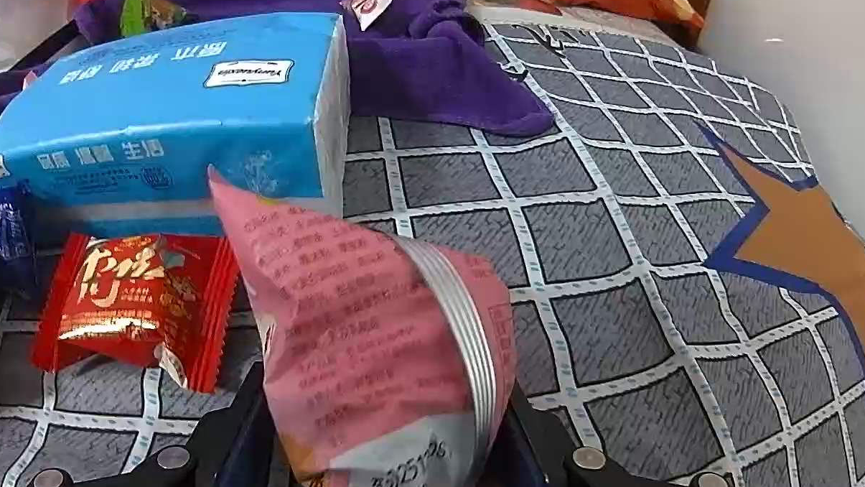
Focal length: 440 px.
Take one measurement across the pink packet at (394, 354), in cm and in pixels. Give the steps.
Physical size ≈ 5.2 cm
Endpoints: (263, 389), (512, 323)
Size in pixels = √((512 − 263)² + (389 − 323)²) = 258 px
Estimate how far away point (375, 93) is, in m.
0.199
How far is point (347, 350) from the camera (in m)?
0.079
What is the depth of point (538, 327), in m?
0.133
